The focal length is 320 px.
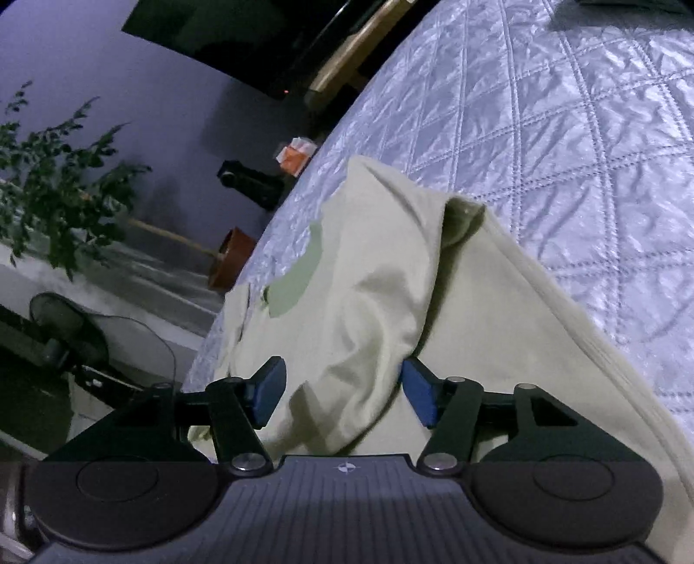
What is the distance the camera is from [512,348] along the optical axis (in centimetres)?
11.8

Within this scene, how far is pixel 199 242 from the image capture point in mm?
1432

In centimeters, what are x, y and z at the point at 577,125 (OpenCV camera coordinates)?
(11.5, -8.3, 11.4)

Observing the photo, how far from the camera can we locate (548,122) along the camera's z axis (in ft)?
0.429

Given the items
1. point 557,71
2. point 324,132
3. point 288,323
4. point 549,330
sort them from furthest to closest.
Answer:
point 324,132
point 288,323
point 557,71
point 549,330

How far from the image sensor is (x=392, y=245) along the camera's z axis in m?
0.171

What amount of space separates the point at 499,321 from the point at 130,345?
1465mm

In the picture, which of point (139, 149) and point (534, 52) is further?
point (139, 149)

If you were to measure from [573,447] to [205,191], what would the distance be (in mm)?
1504

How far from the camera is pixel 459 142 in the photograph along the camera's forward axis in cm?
19.1

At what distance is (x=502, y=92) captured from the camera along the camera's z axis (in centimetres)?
16.8

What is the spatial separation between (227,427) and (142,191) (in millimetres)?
1547

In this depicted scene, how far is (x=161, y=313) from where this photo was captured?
47.79 inches

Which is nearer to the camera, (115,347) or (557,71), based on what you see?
(557,71)

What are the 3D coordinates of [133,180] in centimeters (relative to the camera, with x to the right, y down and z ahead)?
(-96.8, -50.7, 117.4)

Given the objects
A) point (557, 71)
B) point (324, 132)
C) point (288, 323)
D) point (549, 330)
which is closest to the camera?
point (549, 330)

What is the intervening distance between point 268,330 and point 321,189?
0.581ft

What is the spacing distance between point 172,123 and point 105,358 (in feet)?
3.319

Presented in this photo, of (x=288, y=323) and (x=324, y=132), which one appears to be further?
(x=324, y=132)

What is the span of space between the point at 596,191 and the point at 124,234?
1.439 m

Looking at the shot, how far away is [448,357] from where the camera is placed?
14.3cm

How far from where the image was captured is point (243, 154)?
1.244m

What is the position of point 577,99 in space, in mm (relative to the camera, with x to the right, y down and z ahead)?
(123, -103, 116)
